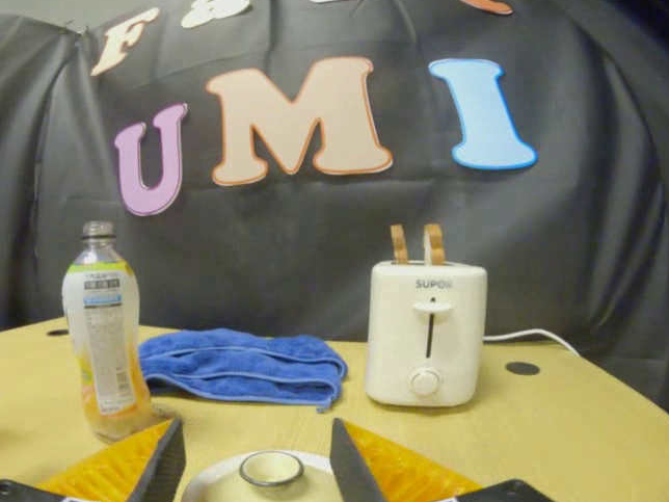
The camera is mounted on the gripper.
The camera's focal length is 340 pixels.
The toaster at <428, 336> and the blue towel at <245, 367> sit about 22.7 cm from each other.
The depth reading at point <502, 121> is 61.0 cm.
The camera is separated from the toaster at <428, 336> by 33.0 cm.
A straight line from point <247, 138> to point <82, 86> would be 86.4 cm long.
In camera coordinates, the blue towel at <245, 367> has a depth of 38.2 cm.
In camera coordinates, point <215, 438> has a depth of 25.7 cm.
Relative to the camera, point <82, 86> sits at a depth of 87.2 cm.
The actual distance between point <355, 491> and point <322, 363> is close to 36.4 cm.
